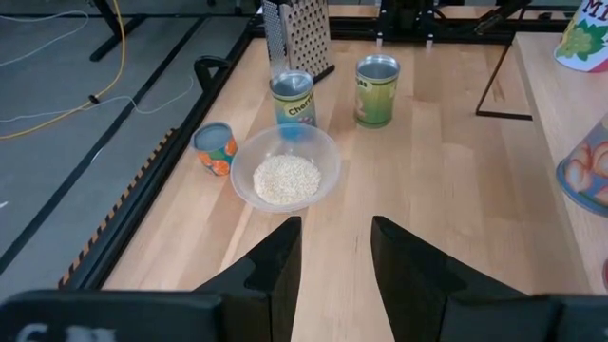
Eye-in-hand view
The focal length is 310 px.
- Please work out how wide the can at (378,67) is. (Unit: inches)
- Approximately 2.3 inches.
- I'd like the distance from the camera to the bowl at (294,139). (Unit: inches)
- Approximately 19.1 inches.
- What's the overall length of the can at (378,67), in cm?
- Approximately 11.7 centimeters.
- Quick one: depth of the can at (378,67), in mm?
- Approximately 483 millimeters.
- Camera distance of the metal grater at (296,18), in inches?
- Approximately 20.2 inches.
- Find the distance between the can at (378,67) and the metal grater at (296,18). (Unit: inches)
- Approximately 6.4 inches.
